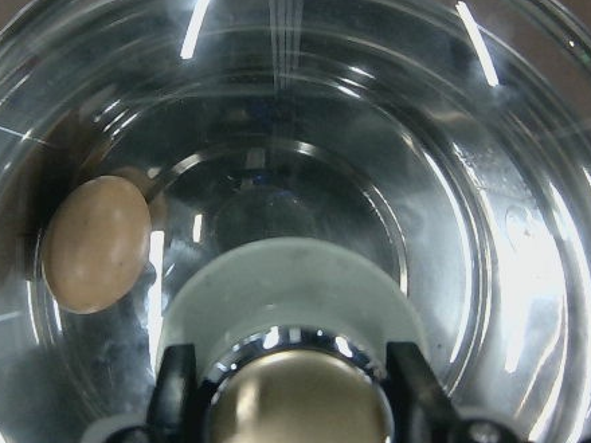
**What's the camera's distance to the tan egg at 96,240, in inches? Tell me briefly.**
The range from the camera to the tan egg at 96,240 is 9.7 inches.

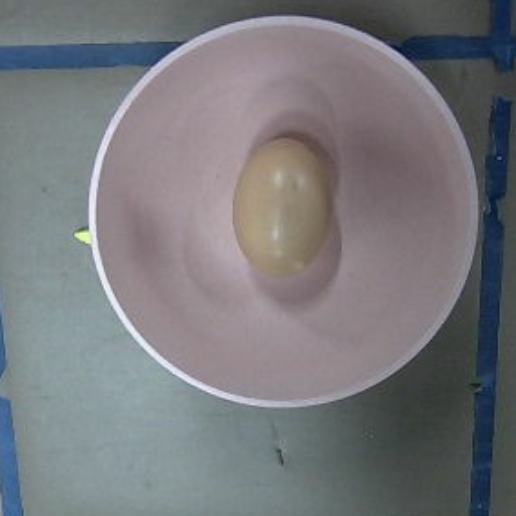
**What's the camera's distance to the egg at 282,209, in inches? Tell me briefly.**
The range from the camera to the egg at 282,209 is 13.8 inches.

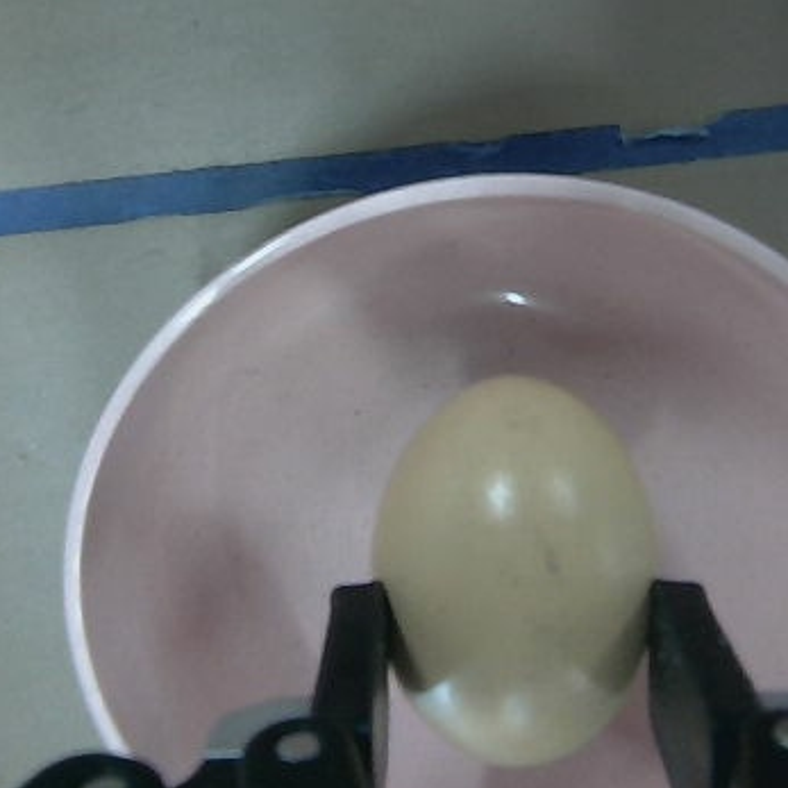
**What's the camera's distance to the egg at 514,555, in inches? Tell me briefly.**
The range from the camera to the egg at 514,555 is 6.2 inches.

